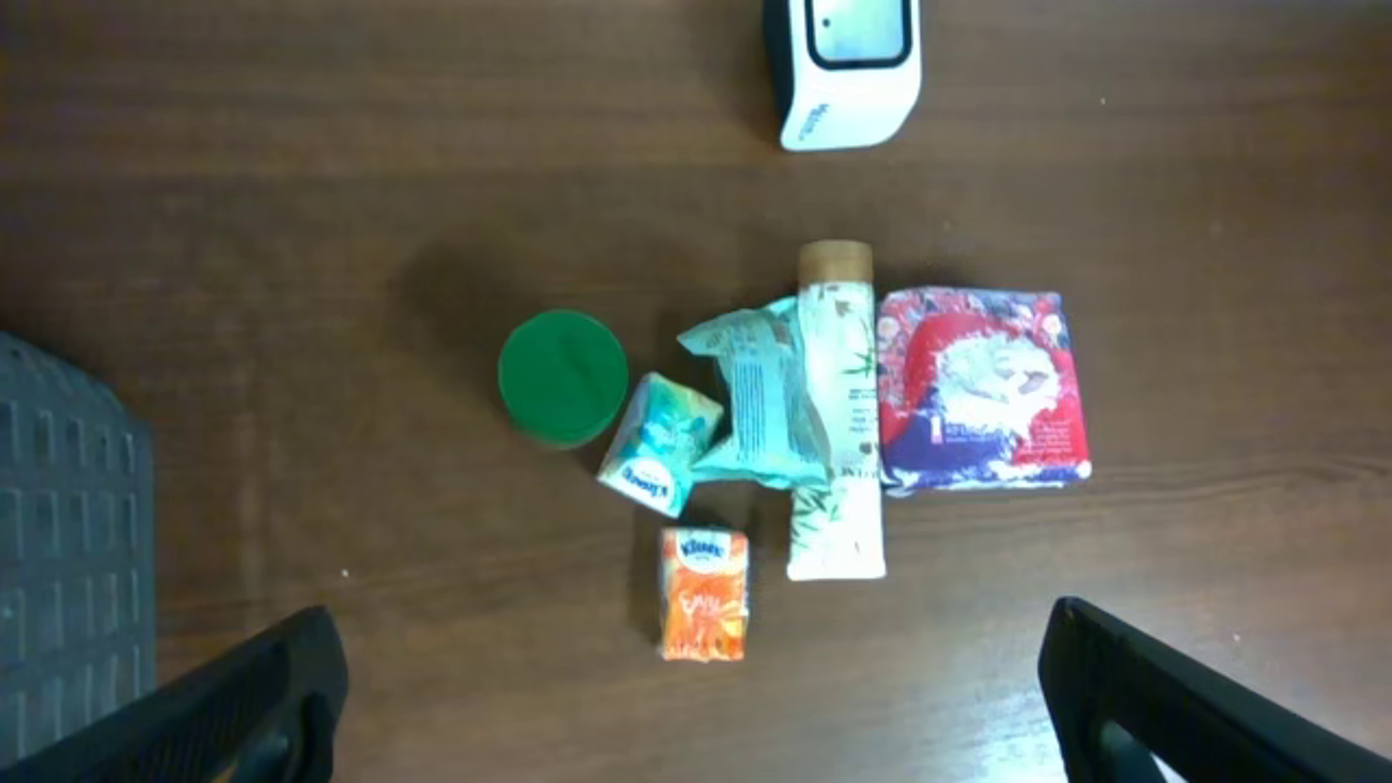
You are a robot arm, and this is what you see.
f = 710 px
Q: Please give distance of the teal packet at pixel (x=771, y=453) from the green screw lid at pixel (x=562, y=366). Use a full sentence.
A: The estimated distance from the green screw lid at pixel (x=562, y=366) to the teal packet at pixel (x=771, y=453) is 130 millimetres.
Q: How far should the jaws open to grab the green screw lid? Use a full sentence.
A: Width-wise, the green screw lid comes in at 67 millimetres.
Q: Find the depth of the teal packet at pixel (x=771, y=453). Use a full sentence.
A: Relative to the camera, the teal packet at pixel (x=771, y=453) sits at a depth of 409 millimetres.
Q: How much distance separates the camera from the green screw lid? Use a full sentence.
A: By my estimate, the green screw lid is 362 millimetres from the camera.
